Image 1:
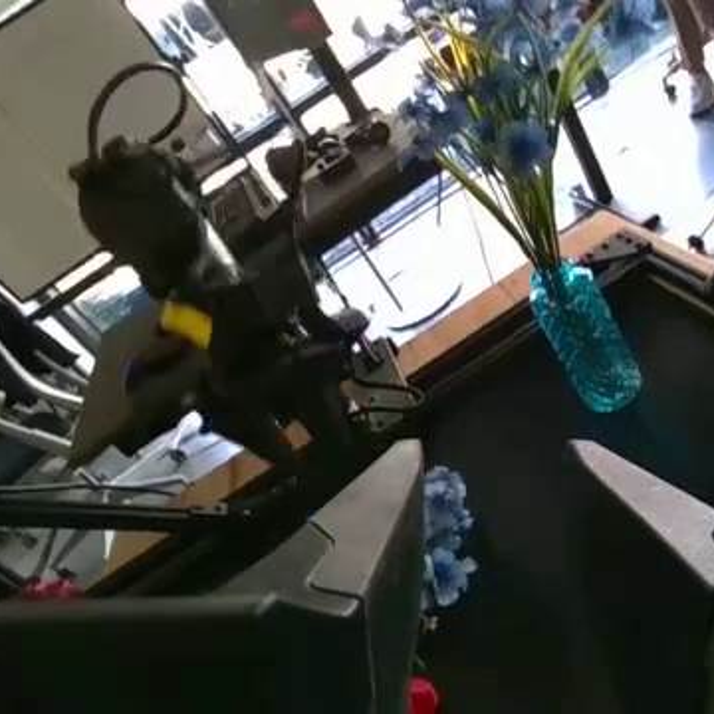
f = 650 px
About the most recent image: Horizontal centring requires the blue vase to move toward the left.
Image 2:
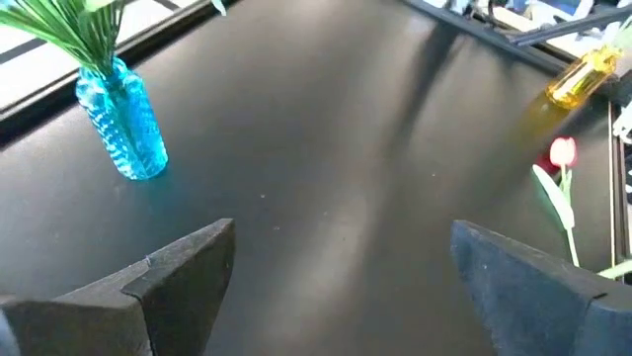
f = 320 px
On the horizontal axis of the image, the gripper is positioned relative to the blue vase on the right.
